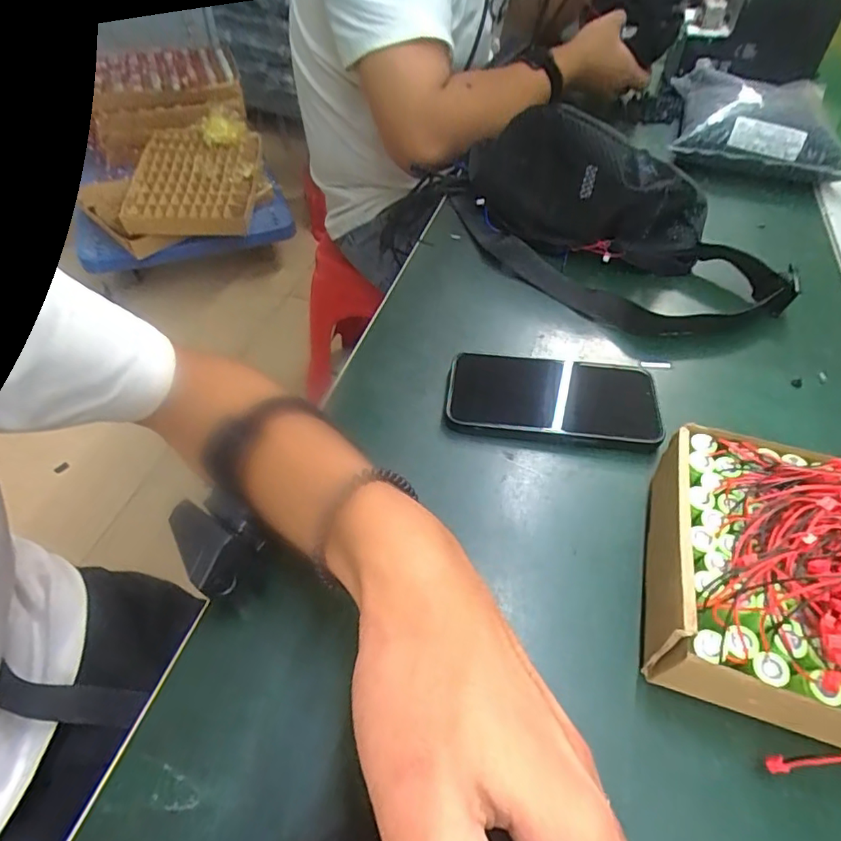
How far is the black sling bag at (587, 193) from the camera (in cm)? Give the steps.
Opposite edges: (474, 148), (757, 318)
Real size ~ 29.8 cm
Size in pixels = sqrt((757 - 474)**2 + (318 - 148)**2) = 330 px
Focal length ~ 530 px
Distance = focal length * real size / size in pixels = 530 * 29.8 / 330 = 47.9 cm
